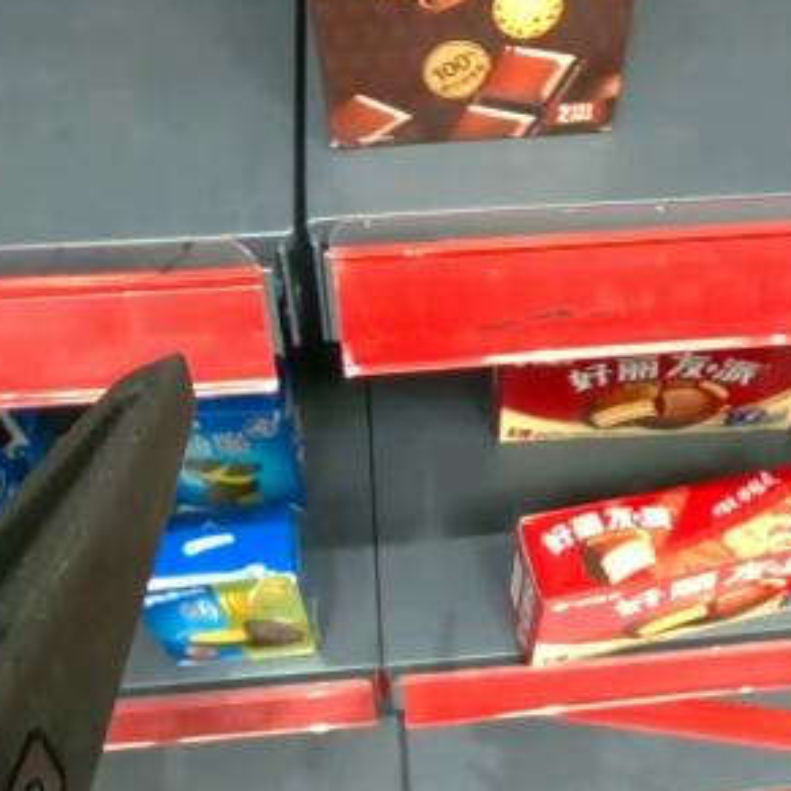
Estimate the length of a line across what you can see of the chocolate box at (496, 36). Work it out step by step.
Actual size ~ 10.3 cm
Edge pixels: (316, 36), (626, 36)
Apparent size = 626 - 316 = 310 px
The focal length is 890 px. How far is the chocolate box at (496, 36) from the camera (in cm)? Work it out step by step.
Depth = focal length * actual size / apparent size = 890 * 10.3 / 310 = 29.6 cm
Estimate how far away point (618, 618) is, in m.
0.587
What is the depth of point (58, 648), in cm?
8.2
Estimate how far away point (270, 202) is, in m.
0.297
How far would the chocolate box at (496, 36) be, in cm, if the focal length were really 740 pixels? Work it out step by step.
Depth = focal length * actual size / apparent size = 740 * 10.3 / 310 = 24.6 cm
